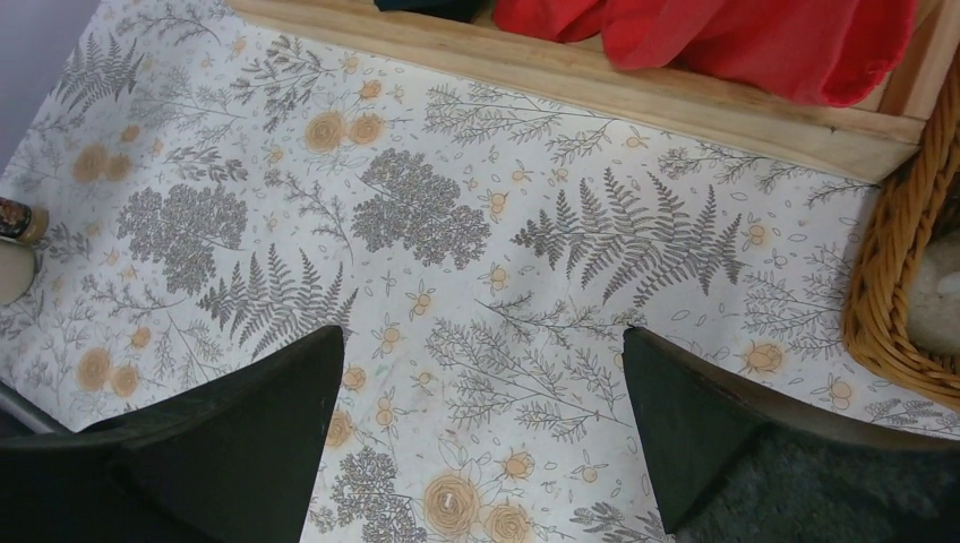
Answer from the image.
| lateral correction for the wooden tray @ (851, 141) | right |
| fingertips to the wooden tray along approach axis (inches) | 6.3 |
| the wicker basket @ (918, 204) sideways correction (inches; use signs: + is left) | -8.7 |
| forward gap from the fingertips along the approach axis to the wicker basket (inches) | 4.1 |
